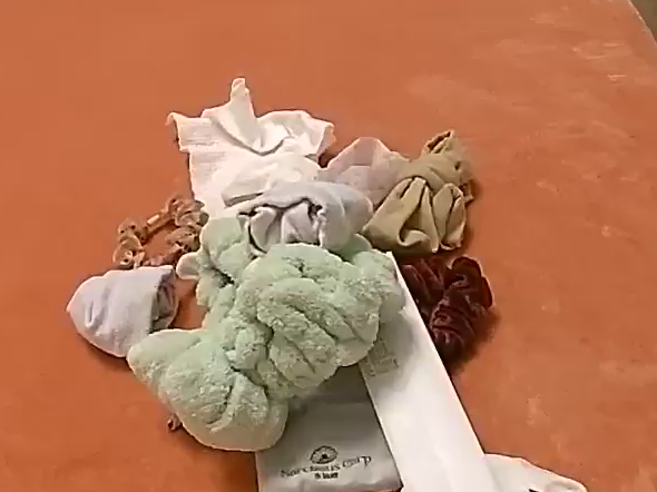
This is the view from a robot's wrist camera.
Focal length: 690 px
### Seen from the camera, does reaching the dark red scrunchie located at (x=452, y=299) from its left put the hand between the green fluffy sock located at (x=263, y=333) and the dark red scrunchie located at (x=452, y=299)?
yes

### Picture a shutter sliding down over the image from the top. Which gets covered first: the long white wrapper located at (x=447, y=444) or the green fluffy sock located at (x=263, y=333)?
the green fluffy sock

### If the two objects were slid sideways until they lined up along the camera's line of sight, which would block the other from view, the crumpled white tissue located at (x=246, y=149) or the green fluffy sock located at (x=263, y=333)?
the green fluffy sock

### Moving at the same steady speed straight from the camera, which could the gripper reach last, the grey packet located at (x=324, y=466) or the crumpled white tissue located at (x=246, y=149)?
the crumpled white tissue

